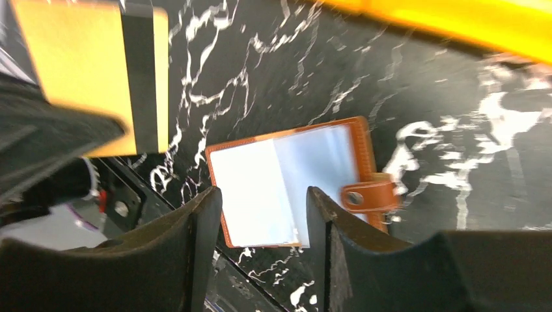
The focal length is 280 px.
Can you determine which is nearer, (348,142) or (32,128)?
(32,128)

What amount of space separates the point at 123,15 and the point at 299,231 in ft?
0.638

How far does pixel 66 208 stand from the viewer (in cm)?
44.3

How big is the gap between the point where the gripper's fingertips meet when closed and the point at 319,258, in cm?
5.7

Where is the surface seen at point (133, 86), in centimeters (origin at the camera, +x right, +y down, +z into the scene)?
(-7.2, -3.6, 14.1)

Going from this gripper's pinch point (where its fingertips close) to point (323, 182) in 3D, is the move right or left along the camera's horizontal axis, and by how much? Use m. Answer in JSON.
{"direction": "right", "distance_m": 0.043}

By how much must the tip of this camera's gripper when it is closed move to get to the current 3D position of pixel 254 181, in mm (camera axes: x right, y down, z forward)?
(-12, 3, 104)

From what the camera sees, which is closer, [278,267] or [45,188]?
[278,267]

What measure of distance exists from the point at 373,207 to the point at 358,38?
0.393 feet

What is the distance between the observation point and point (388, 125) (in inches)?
8.04

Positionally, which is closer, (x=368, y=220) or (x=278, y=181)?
(x=368, y=220)

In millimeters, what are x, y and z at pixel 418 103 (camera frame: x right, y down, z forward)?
(97, -38, 193)

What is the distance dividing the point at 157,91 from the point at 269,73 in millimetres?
113

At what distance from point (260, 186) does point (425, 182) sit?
0.131 meters

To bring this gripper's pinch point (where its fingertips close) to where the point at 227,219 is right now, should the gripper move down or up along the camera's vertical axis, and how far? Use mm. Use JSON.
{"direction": "down", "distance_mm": 40}

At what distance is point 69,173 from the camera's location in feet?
1.100

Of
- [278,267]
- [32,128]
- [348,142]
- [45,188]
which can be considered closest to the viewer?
[32,128]

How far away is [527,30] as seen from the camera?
0.132 m

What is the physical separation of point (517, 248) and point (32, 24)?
0.515 feet

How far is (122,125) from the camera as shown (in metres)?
0.153

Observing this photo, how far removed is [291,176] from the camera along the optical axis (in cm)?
23.3

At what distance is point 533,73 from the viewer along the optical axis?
0.535ft

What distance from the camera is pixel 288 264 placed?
0.267 m

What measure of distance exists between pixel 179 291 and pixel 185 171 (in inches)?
9.27

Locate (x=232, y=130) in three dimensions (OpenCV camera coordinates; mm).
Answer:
(-41, -27, 267)

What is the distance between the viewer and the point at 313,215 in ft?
0.373

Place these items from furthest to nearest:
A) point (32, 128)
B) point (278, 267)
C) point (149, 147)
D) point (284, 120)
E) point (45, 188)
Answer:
1. point (45, 188)
2. point (278, 267)
3. point (284, 120)
4. point (149, 147)
5. point (32, 128)
